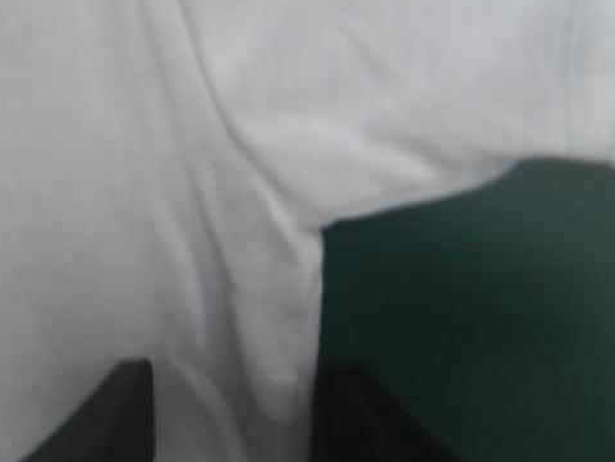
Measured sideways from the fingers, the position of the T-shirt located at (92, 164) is 0.028 meters left.
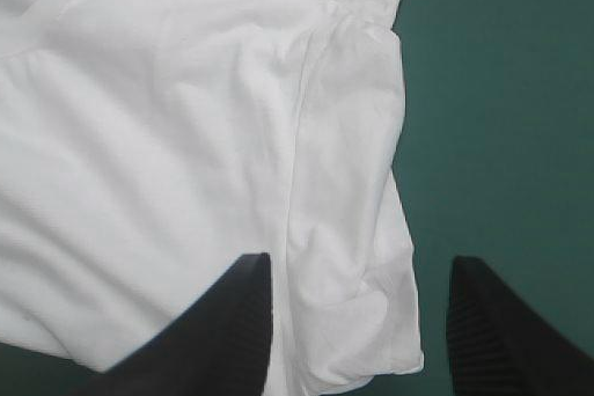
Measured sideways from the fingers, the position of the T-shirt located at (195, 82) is 0.105 meters left.
